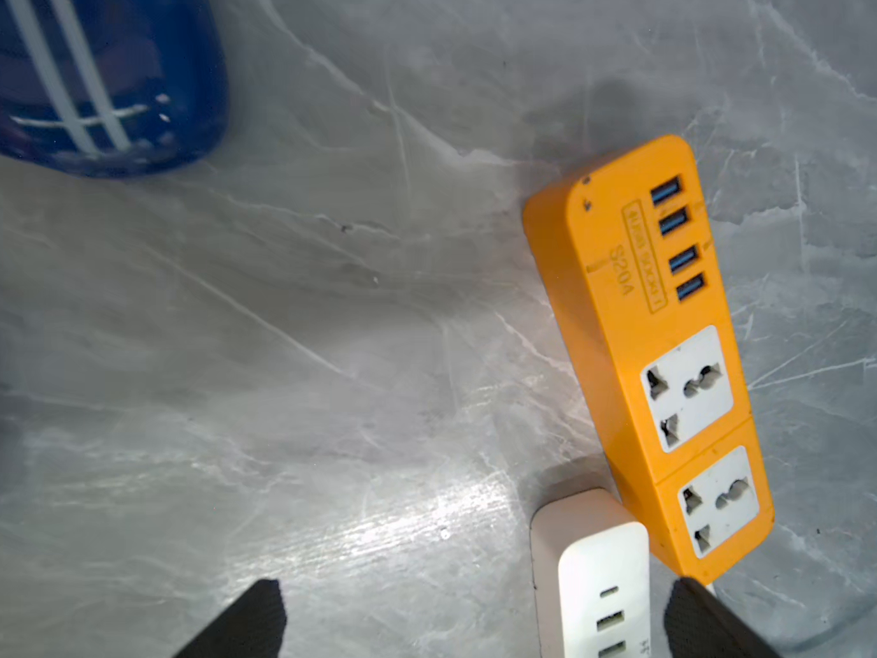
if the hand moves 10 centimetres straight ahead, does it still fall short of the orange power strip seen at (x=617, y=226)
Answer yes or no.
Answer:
no
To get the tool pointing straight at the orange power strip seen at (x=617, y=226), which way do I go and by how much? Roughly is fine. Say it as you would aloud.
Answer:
right: four centimetres, up: six centimetres
